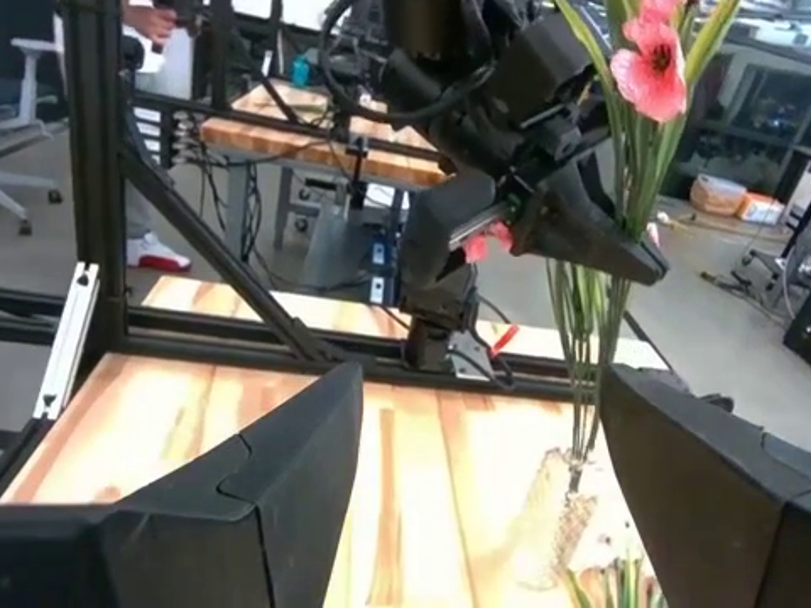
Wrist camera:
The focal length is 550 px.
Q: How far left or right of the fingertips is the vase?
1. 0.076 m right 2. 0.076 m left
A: 1
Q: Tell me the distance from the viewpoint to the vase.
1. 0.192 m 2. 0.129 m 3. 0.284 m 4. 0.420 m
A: 4
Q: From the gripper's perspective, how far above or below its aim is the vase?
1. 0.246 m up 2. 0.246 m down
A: 2
